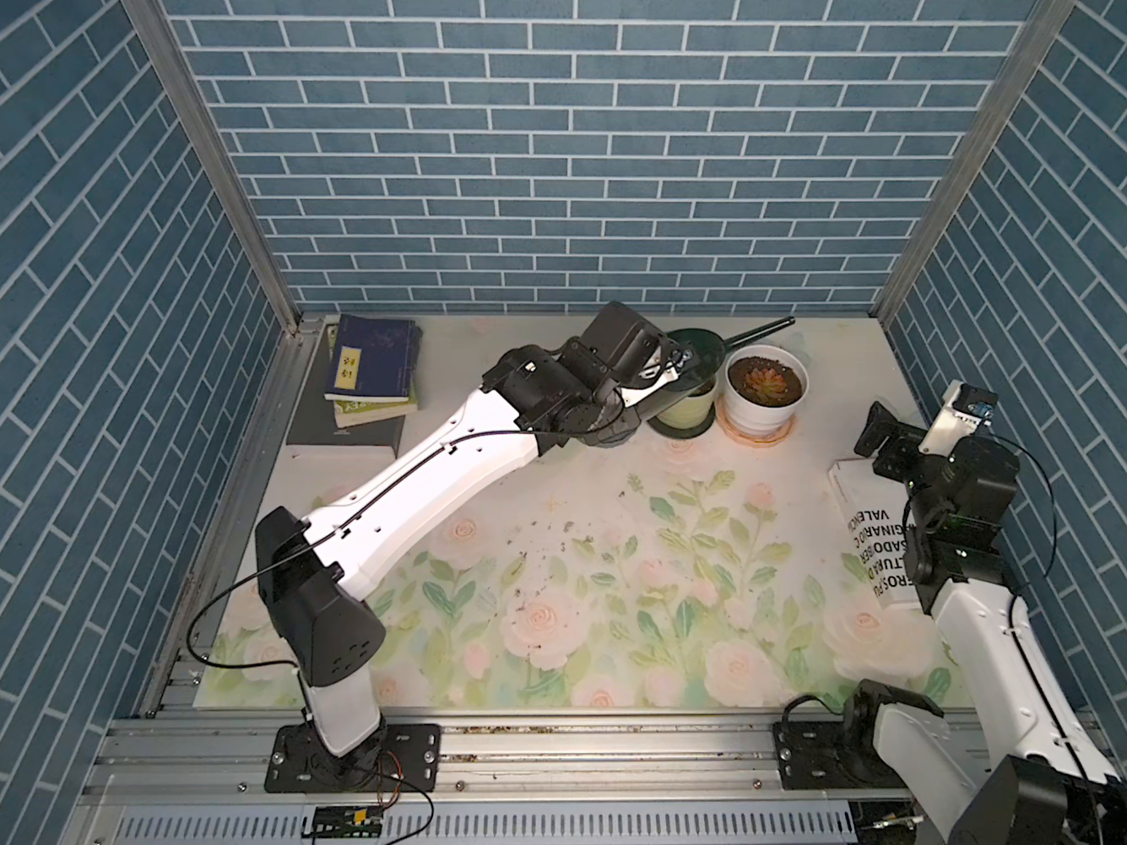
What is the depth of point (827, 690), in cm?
80.8
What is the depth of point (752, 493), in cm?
99.5
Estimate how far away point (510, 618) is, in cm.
86.3
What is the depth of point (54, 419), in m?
0.685
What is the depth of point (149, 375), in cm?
84.9
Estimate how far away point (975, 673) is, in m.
0.511
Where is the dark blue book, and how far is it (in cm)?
(360, 339), 108.7 cm
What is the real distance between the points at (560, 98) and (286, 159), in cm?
45.6
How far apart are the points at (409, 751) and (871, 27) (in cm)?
112.3
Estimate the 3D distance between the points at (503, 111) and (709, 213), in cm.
39.6
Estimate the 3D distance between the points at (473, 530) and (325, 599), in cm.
53.5
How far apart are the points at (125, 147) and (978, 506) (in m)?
1.075
